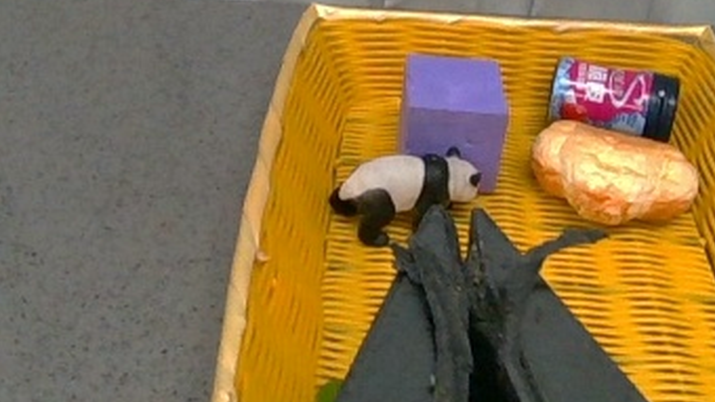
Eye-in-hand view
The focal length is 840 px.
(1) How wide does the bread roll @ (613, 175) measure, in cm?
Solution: 5.2 centimeters
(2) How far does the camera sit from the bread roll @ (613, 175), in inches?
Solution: 18.3 inches
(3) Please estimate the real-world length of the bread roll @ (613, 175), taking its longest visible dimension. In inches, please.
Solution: 3.6 inches
